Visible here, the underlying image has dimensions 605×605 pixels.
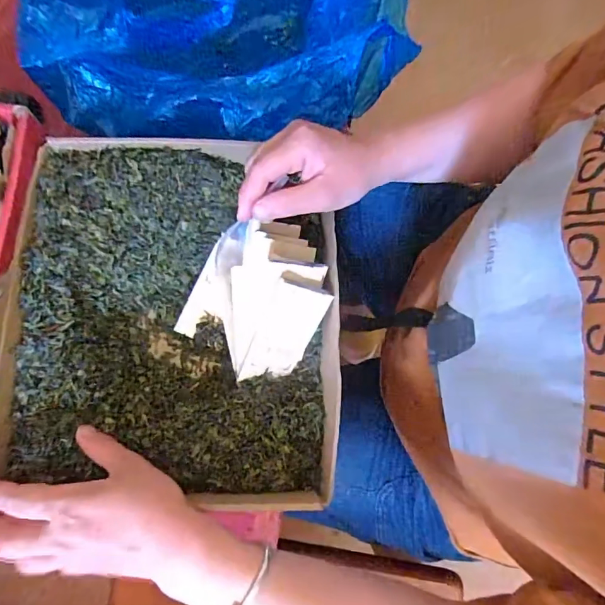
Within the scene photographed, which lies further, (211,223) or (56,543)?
(211,223)

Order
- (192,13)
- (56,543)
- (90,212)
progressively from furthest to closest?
(192,13)
(90,212)
(56,543)

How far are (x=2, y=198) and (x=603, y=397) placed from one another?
1.489ft

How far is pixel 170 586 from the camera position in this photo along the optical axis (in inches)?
11.52

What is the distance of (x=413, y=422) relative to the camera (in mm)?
440

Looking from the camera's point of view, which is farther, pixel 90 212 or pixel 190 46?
pixel 190 46

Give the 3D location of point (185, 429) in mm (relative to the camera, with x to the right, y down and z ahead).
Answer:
(-107, 115, 385)

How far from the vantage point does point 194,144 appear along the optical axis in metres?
0.408

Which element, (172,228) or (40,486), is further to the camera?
(172,228)

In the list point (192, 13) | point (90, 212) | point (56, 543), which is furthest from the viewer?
point (192, 13)

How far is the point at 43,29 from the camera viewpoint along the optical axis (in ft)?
1.259

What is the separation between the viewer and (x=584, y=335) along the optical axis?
0.234m

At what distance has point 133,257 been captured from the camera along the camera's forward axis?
0.419m

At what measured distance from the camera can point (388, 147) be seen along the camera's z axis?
37.1 centimetres

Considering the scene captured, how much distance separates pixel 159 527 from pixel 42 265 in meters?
0.244

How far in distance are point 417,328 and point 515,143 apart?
7.61 inches

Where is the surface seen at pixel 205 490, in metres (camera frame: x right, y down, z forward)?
(-0.086, 0.167, 0.376)

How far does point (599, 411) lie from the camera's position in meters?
0.220

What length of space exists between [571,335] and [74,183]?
410mm

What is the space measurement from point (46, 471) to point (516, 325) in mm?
378

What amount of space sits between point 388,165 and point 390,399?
24.0 cm

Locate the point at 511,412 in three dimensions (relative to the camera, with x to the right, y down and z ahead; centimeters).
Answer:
(12.6, 6.6, 26.0)

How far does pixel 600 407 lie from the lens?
220 millimetres
